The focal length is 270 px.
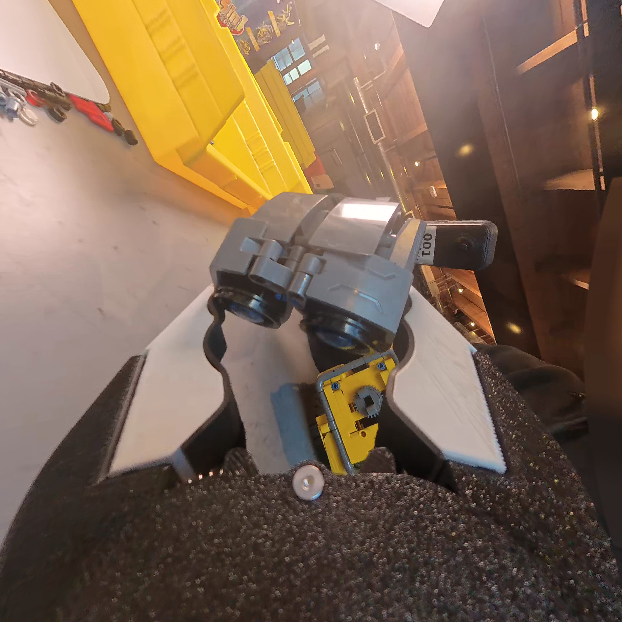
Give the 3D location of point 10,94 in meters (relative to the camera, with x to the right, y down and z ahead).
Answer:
(-0.152, -0.109, 0.140)

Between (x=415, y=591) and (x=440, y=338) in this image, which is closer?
(x=415, y=591)

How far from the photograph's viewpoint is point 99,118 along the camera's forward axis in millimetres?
197

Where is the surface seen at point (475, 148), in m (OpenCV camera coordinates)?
(2.093, -2.057, 3.407)

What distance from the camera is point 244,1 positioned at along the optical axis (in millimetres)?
454

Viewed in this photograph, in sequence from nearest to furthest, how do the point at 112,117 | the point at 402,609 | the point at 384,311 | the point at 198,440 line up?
the point at 402,609 → the point at 198,440 → the point at 384,311 → the point at 112,117

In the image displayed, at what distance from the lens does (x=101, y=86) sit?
0.22m

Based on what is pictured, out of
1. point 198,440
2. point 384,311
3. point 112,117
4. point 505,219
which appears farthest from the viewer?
point 505,219

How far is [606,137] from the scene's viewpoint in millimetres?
2159

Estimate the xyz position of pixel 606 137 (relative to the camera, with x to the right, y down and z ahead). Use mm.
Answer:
(2403, -1409, 2159)

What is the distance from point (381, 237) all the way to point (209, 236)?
0.23m

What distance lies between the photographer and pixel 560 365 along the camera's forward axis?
4.24 m

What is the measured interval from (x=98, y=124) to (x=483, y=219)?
4.65 metres

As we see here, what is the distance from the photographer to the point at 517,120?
308.3cm

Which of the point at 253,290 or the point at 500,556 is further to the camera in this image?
the point at 253,290

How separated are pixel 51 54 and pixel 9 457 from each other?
0.24 metres

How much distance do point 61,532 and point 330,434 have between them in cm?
23.6

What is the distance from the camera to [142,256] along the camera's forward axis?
180 mm

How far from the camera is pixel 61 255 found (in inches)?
5.16

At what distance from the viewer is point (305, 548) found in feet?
0.14

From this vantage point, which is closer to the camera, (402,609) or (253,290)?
(402,609)

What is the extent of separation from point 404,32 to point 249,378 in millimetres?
4403

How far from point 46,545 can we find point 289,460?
0.21 m
